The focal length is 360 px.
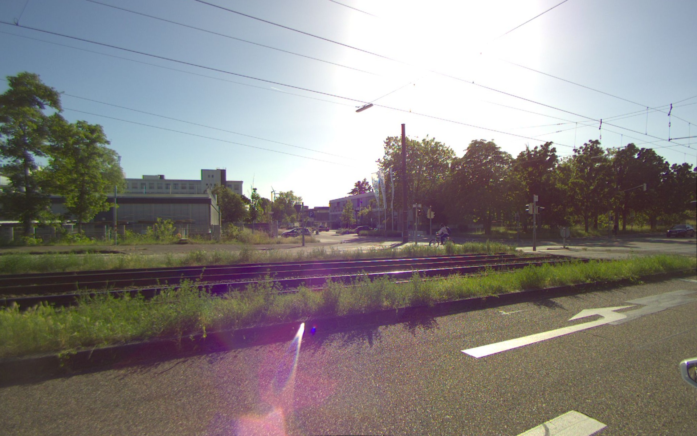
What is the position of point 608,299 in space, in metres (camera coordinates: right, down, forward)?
(5.09, 1.50, 7.06)

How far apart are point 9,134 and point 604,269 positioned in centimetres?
3165

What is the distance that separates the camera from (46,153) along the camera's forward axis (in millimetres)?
23157

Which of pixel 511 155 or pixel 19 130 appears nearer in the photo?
pixel 19 130

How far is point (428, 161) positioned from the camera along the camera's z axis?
2372 inches

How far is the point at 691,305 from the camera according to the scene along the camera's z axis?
6.58 metres

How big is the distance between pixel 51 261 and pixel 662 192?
274ft

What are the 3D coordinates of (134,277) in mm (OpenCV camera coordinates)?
(-5706, 1433, 9428)

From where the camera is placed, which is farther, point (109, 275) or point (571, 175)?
point (571, 175)

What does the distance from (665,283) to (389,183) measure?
5558 centimetres

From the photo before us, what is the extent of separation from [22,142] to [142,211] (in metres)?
21.1

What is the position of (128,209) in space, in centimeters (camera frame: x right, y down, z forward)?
(-2577, -122, 4135)

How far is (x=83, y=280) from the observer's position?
795cm

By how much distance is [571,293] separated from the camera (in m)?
7.62

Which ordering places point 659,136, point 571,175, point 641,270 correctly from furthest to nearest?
point 571,175
point 659,136
point 641,270

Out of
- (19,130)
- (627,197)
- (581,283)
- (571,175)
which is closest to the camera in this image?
(581,283)

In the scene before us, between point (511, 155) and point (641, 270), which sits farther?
point (511, 155)

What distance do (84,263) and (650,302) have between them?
13580 millimetres

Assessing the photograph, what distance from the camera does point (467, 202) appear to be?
45.4 meters

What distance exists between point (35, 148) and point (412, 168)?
56.6m

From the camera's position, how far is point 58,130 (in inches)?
880

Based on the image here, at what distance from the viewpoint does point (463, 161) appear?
48122mm

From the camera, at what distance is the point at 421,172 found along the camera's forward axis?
59796 mm
